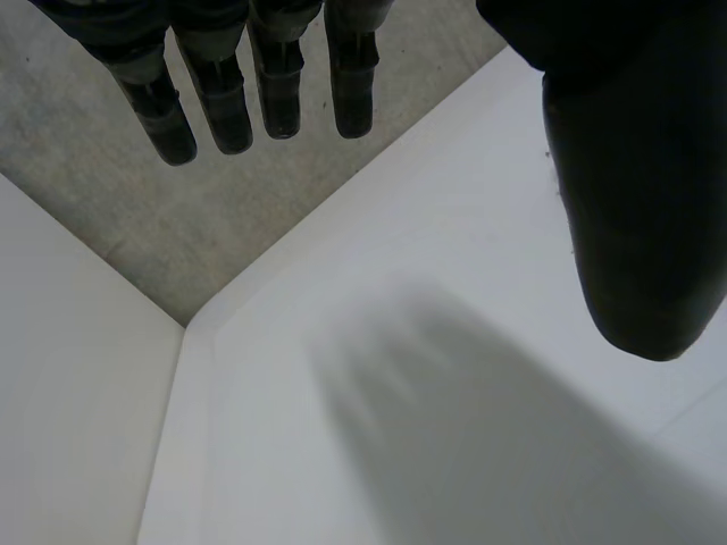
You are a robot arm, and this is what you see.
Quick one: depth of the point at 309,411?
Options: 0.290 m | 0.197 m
0.290 m
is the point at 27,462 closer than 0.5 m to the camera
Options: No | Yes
Yes
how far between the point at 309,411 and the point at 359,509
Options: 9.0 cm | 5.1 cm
9.0 cm
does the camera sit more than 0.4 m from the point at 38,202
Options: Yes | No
Yes
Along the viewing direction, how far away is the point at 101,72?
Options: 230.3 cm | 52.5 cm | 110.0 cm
52.5 cm
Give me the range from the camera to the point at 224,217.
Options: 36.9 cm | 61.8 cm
61.8 cm
